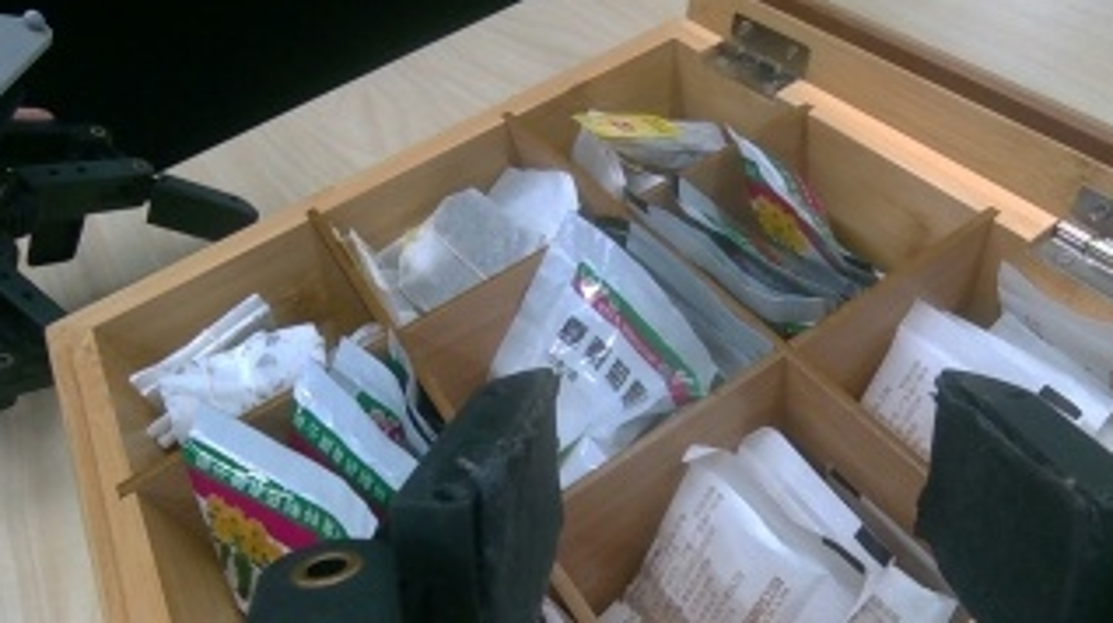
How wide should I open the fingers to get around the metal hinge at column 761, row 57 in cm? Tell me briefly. Around 2.0 cm across.
